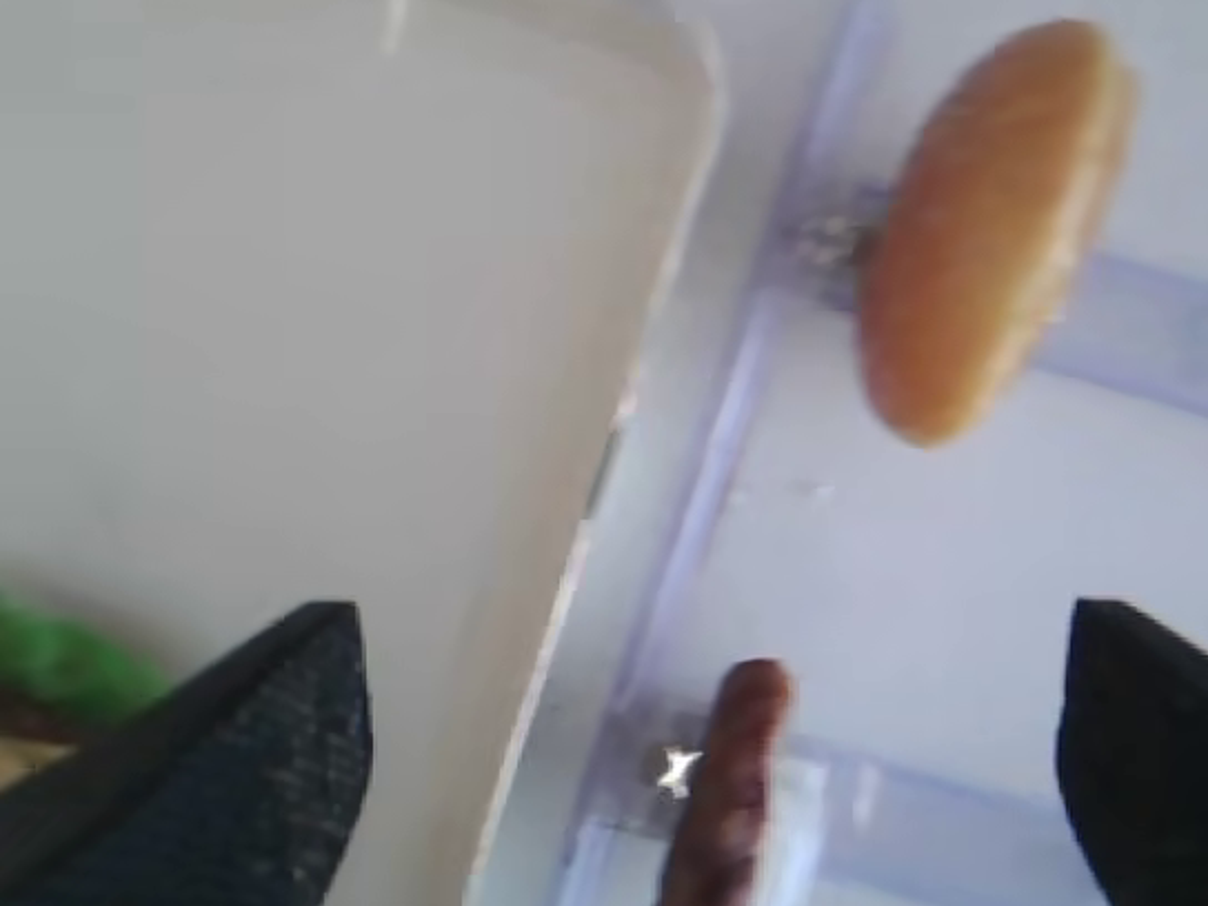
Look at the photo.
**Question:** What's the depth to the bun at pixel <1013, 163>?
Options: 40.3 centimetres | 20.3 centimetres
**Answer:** 20.3 centimetres

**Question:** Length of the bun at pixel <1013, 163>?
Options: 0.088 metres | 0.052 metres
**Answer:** 0.088 metres

